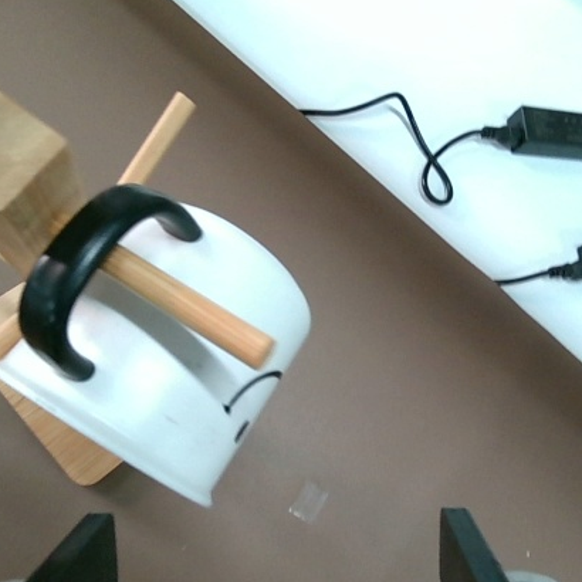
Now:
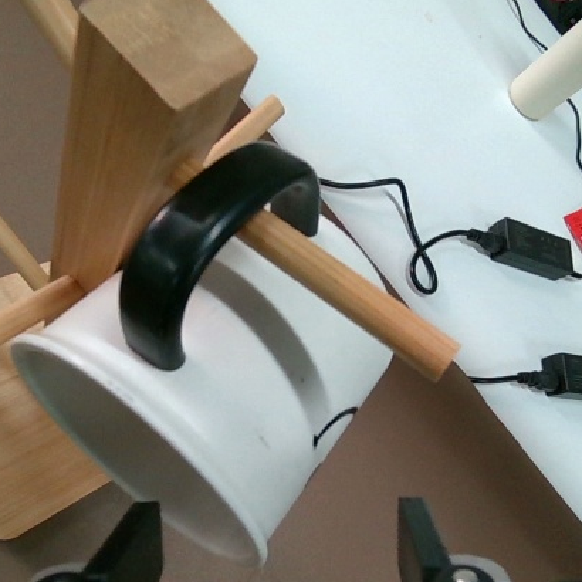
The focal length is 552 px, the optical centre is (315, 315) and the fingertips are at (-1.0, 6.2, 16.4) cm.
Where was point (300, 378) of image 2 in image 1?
[197, 365]
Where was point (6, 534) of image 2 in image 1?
[89, 480]
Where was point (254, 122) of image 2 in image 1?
[163, 131]
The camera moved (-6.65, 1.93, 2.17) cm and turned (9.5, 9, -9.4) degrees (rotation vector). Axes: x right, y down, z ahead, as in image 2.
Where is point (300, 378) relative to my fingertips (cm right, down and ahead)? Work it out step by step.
In image 1: (197, 365)
Lens distortion: small
Without the rotation = (197, 365) rotated by (-9.5, -9, 9.4) degrees = (83, 435)
Shift in x = 83 − 300 = -217 px
Pixels from centre = 83 − 315 = -232 px
Depth = (focal length × move right − pixels from centre × move ahead) ÷ shift = (552 × (-6.65) − (-232) × 2.17) ÷ (-217) = (-3670.8 − (-503.44)) ÷ (-217) = -3167.36 ÷ (-217) = 14.6 cm
Right of the camera = (x − centre x) × depth ÷ focal length = (300 − 315) × 14.6 ÷ 552 = -0.4 cm
Down from the camera = (y − centre y) × depth ÷ focal length = (378 − 315) × 14.6 ÷ 552 = 1.7 cm
From the fingertips = (right, down, depth) − fingertips = (-0.4, 1.7, 14.6) − (-1.0, 6.2, 16.4) = (0.6, -4.5, -1.8) cm
Would closing now pinch that exact spot? no
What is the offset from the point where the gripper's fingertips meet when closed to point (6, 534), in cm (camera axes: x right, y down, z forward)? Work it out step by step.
In image 1: (89, 480)
Lens distortion: small
Without the rotation = (89, 480) rotated by (-9.5, -9, 9.4) degrees = (-76, 552)
Shift in x = -76 − 6 = -82 px
Pixels from centre = -76 − 315 = -391 px
Depth = (focal length × move right − pixels from centre × move ahead) ÷ shift = (552 × (-6.65) − (-391) × 2.17) ÷ (-82) = (-3670.8 − (-848.47)) ÷ (-82) = -2822.33 ÷ (-82) = 34.4 cm
Right of the camera ≈ -19.5 cm
Down from the camera ≈ 13.8 cm
From the fingertips = (right, down, depth) − fingertips = (-19.5, 13.8, 34.4) − (-1.0, 6.2, 16.4) = (-18.5, 7.6, 18.0) cm
Would closing now pinch that exact spot? no
